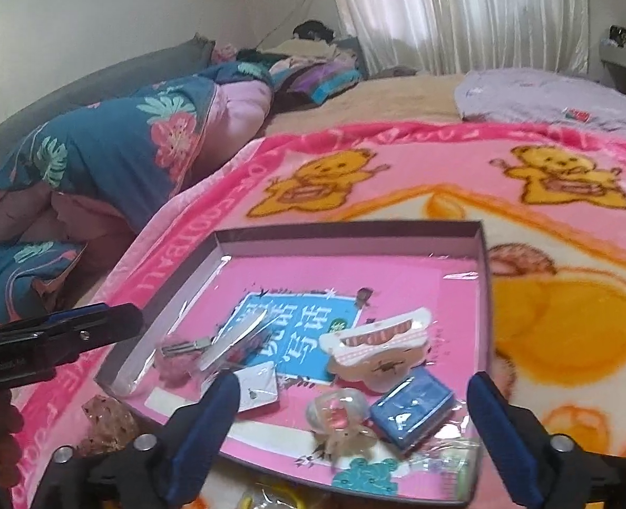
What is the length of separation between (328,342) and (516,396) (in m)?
0.13

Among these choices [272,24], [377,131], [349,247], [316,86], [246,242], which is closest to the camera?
[349,247]

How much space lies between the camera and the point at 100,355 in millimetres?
329

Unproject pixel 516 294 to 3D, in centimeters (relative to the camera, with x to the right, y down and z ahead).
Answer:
(16.3, 2.9, 22.3)

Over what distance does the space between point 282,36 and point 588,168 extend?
267.6 cm

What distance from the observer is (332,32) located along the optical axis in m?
2.22

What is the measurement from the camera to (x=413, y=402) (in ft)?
0.51

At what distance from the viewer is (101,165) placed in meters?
0.46

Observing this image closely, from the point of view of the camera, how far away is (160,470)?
62 mm

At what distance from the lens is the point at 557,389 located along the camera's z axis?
0.15 metres

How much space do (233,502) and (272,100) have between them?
1313 millimetres

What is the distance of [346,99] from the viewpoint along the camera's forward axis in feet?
3.78

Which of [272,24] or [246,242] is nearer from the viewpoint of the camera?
[246,242]

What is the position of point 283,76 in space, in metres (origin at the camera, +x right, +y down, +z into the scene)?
(-0.143, -0.758, 1.229)

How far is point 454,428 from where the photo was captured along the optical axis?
6.08 inches

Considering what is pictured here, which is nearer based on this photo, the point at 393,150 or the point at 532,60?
the point at 393,150

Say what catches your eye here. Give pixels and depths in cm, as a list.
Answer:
- pearl hair clip (338, 413): 15.2 cm
- blue box (412, 405): 15.4 cm

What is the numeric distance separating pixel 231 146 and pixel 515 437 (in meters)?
0.85
